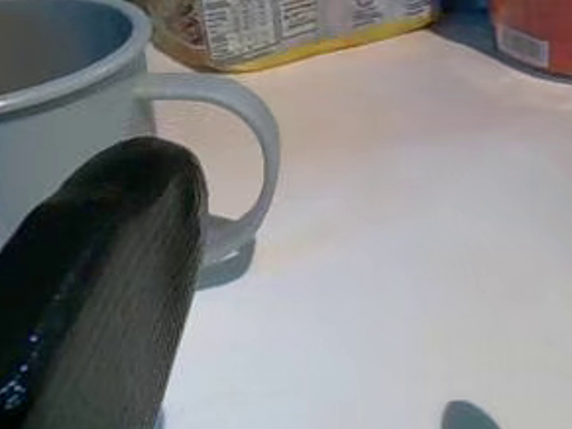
**How far away does the spot at pixel x=187, y=223 sit from the point where this was shot? Use inches. Round it.**
4

**Please give distance of the spot at pixel x=403, y=248 from the spot at pixel x=405, y=176. Use inches. Round it.**
2

**How far into the scene is the spot at pixel x=447, y=34, counting from the camera? Use inches. Round it.**
16

